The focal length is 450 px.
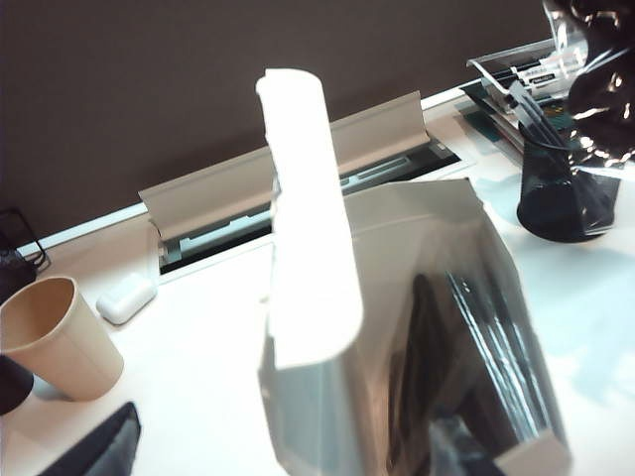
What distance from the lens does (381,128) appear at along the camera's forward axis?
0.58 metres

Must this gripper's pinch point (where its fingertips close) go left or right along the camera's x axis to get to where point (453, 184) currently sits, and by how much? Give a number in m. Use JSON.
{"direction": "right", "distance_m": 0.068}

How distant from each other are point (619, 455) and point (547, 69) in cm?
40.0

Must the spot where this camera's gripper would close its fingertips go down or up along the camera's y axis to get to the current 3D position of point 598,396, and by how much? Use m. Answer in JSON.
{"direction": "down", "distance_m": 0.067}

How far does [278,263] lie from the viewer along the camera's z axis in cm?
10.5

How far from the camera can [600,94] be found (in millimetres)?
209

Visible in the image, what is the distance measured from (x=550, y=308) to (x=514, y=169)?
19.6cm

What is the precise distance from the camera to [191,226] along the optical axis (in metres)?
0.56

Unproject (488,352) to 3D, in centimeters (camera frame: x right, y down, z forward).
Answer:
(6.8, 4.7, 18.8)

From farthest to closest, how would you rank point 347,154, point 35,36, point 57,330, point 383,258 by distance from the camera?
point 347,154 > point 35,36 > point 57,330 > point 383,258

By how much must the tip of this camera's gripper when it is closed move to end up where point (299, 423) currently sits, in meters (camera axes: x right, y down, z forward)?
(0.003, 0.006, 0.012)

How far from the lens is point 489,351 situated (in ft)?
0.61

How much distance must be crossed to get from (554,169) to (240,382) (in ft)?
1.03

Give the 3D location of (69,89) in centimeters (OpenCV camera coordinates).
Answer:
(-27.1, -15.8, 47.9)

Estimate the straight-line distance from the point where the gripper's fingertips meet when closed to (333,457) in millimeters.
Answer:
34

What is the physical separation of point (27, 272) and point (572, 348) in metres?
0.58

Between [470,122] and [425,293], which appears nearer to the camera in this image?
[425,293]

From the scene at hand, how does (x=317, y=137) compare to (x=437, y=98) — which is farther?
(x=437, y=98)

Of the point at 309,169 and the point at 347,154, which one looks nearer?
the point at 309,169

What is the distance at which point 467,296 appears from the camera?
213 mm

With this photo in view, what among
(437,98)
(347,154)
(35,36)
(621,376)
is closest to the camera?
(621,376)

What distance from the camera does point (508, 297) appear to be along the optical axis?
19.2 centimetres

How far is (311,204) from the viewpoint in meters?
0.11

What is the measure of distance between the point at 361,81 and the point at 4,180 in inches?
17.17

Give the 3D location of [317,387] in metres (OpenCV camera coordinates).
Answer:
(-0.002, 0.033, 0.099)

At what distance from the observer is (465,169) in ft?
1.71

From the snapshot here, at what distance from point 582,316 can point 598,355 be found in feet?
0.11
